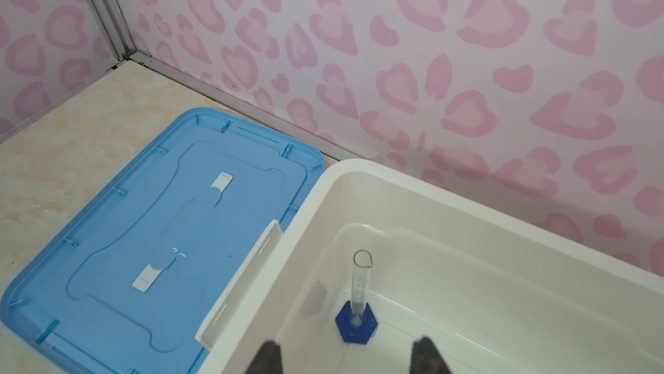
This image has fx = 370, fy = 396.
Keeping the white bin near [614, 373] where it is, which way must the blue lid be moved to reach it, right or left? right
Up or down: where is the white bin near [614, 373] in the image relative to the blue lid? down
Moving the white bin near [614, 373] so it sits at the blue lid: farther from the camera, or closer to the camera? farther
